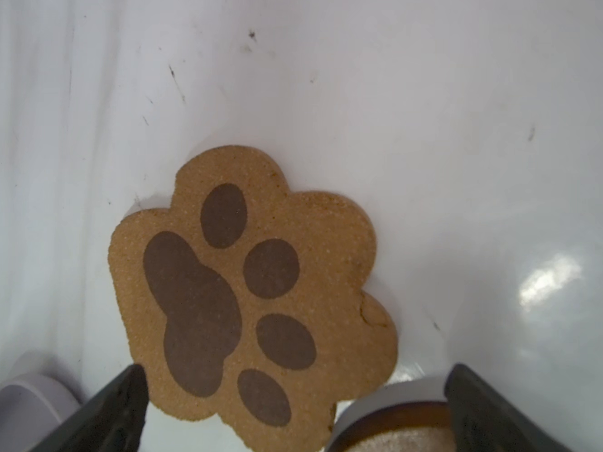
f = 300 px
gap fingertips the paw coaster at pixel x=261, y=338: 3 centimeters
